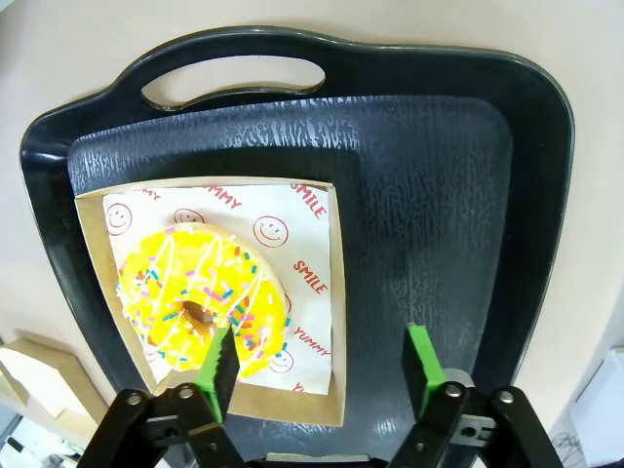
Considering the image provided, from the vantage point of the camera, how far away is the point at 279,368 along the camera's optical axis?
203 mm

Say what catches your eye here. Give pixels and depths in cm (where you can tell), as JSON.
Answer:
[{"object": "boxed yellow-iced ring donut", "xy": [176, 283]}, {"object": "black tray", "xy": [439, 194], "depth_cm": 15.6}]

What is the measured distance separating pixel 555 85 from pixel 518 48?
1.27 inches

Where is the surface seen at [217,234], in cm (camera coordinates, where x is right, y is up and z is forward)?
(-4.2, 0.3, 15.5)

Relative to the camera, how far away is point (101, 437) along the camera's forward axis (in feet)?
0.239

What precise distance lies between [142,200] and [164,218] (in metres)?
0.015

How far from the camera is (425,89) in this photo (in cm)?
13.3

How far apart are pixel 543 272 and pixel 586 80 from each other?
95 millimetres

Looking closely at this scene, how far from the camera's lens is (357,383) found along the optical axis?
8.66 inches

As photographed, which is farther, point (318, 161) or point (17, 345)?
point (17, 345)

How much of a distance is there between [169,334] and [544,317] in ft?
0.711

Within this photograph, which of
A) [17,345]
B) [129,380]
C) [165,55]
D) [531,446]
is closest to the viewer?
[531,446]

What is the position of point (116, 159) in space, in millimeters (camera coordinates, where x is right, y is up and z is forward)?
(-110, 46, 174)

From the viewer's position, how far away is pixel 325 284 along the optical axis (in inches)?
6.87

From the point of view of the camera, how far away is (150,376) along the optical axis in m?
0.206

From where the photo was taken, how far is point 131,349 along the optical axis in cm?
19.2

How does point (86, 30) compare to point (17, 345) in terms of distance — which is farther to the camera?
point (17, 345)

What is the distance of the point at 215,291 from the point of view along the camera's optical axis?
0.155m
